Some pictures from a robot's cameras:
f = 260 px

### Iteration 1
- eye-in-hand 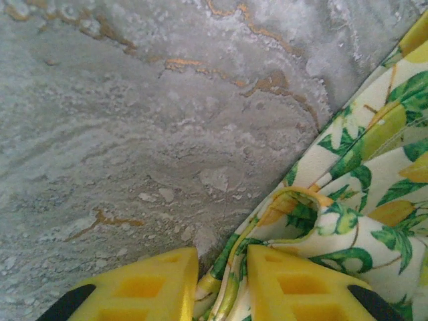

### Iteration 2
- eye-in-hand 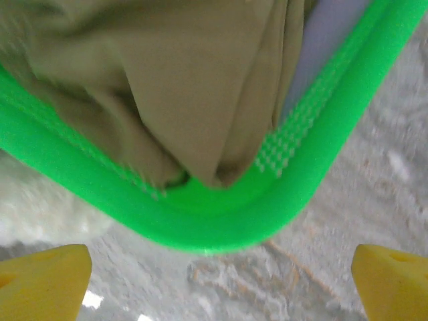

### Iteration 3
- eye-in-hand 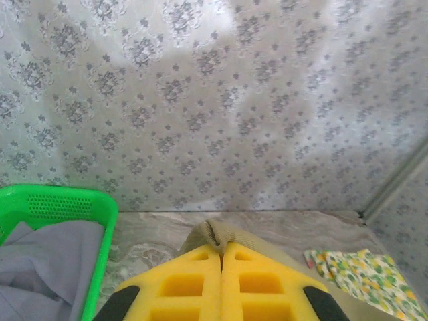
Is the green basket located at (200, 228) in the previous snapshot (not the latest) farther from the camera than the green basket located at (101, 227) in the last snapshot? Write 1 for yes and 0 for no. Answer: 0
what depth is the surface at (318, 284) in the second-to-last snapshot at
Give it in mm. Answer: 242
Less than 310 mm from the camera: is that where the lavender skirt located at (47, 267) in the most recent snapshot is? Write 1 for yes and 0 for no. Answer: 0
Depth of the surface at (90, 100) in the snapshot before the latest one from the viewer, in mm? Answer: 163
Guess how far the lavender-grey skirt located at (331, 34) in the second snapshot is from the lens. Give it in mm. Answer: 173
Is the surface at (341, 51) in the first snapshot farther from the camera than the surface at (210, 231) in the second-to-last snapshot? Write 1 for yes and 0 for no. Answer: 0
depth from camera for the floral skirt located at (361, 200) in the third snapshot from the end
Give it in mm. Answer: 95
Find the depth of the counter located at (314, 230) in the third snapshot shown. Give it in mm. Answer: 790
